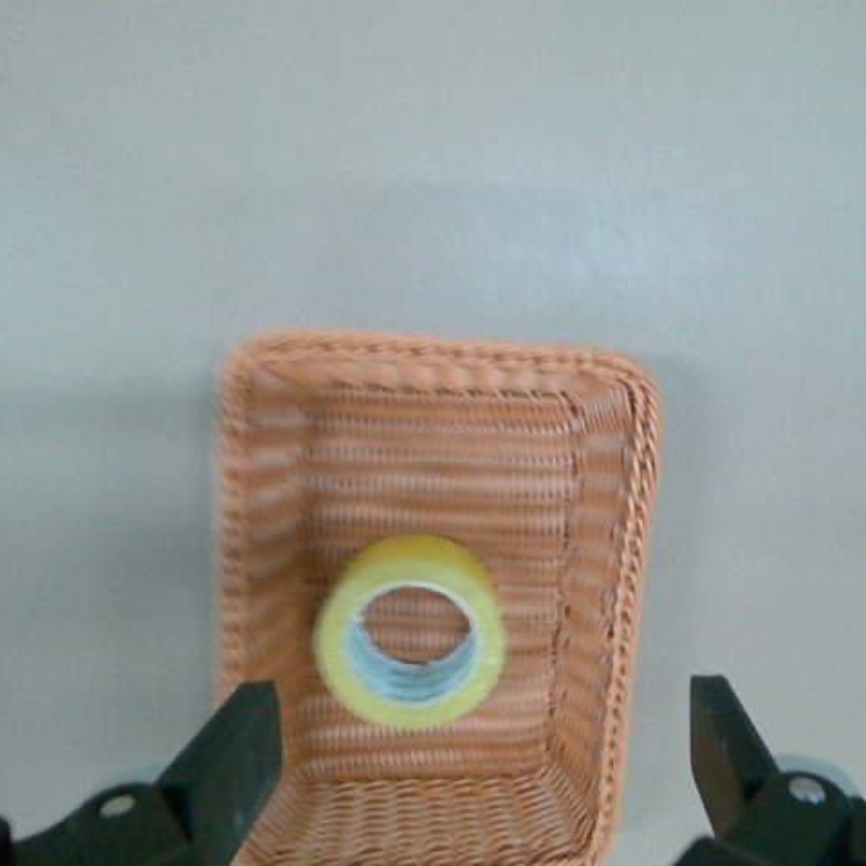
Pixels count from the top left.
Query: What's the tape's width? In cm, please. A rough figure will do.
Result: Just about 11 cm.
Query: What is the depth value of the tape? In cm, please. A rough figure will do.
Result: 41 cm, roughly.
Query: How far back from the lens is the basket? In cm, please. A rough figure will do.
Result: I'd say 44 cm.
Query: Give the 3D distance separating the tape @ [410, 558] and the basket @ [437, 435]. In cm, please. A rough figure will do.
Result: That's roughly 8 cm.
